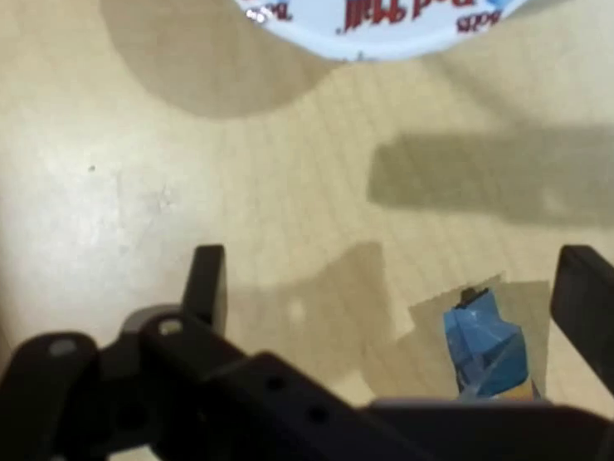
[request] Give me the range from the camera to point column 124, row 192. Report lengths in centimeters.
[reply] Point column 124, row 192 sits about 24.6 cm away.
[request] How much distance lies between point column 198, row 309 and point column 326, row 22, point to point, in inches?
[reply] They're about 3.0 in apart.
